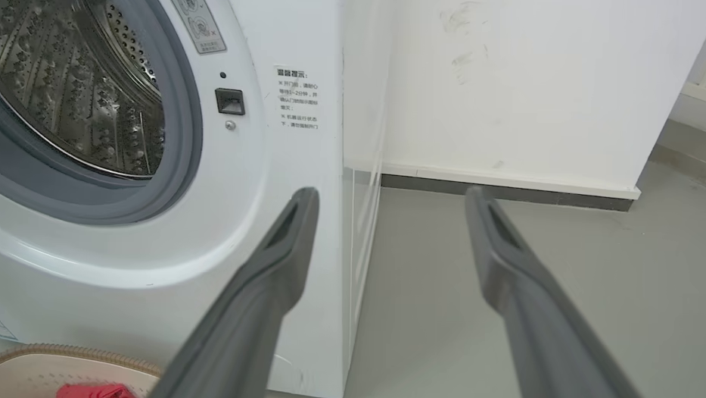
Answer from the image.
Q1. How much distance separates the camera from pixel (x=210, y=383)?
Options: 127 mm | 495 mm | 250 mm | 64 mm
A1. 64 mm

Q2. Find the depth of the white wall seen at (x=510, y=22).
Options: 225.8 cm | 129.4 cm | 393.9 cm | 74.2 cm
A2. 74.2 cm

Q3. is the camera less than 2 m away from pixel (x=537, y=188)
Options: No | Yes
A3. Yes

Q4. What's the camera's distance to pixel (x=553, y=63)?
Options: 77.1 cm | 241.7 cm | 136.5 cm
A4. 77.1 cm

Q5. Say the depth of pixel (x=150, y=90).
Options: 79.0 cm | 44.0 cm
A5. 79.0 cm

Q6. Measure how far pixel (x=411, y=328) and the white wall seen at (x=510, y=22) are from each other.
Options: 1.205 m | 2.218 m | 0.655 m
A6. 0.655 m

